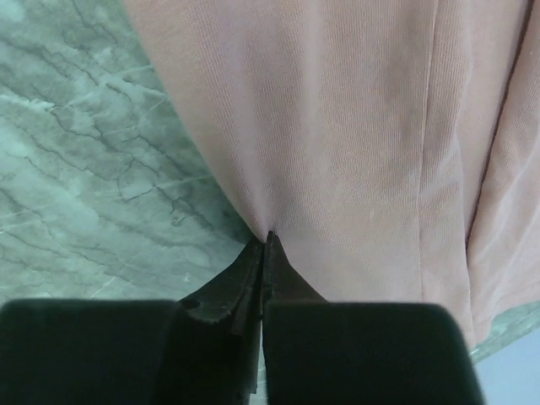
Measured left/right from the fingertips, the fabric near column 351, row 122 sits 34 mm to the right.
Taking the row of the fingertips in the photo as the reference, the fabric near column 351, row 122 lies above it.
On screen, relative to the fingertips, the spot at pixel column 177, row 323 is lower.
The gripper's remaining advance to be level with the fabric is 24 mm.
